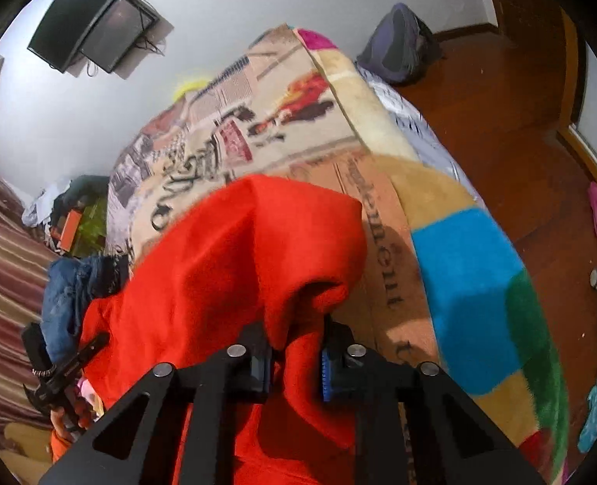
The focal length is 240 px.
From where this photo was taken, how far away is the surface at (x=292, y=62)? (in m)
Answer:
0.402
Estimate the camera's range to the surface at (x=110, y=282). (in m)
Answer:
0.395
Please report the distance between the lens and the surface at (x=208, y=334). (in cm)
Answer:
11.9
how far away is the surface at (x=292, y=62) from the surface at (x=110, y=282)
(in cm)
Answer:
61.4
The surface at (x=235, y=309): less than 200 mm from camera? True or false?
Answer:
True.
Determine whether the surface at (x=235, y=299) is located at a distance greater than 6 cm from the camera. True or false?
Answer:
True.
